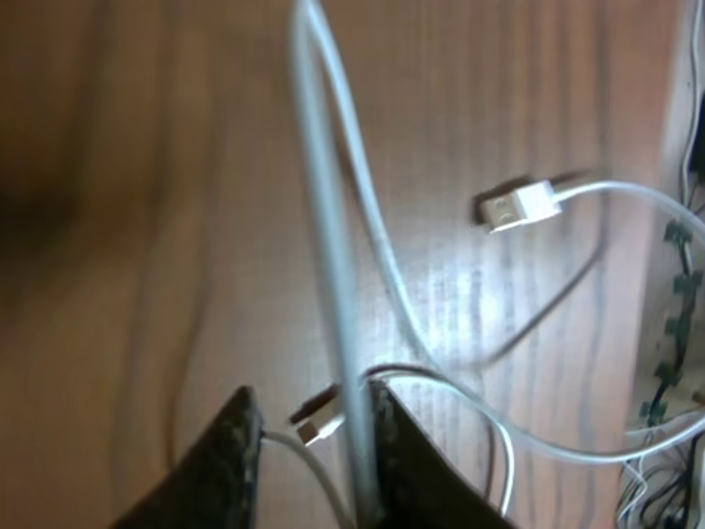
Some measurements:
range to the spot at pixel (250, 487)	8 centimeters
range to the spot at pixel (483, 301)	20 centimeters
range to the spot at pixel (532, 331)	20 centimeters
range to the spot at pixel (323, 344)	18 centimeters
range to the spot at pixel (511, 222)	19 centimeters
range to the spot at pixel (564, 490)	23 centimeters
